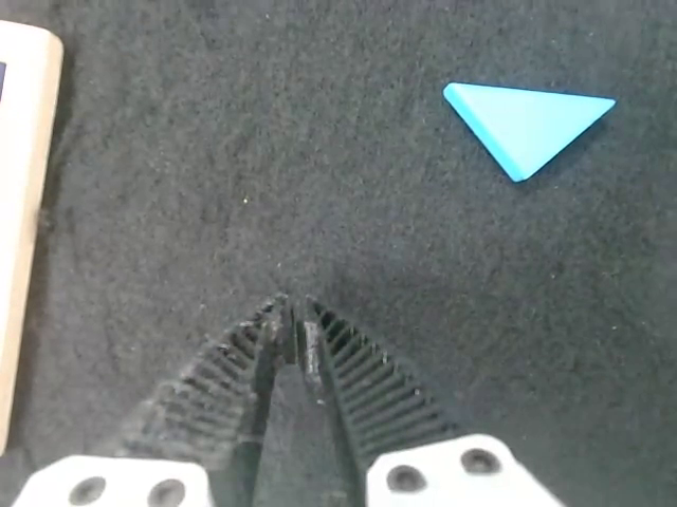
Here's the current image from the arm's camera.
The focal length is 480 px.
The actual distance between point (177, 318) and point (359, 154) is close to 72 millimetres.
Comparing point (319, 330) and point (359, 154), the more distant object is point (359, 154).
Point (569, 72) lies at roughly 142 millimetres from the camera.
Point (101, 42) lies at roughly 138 millimetres from the camera.
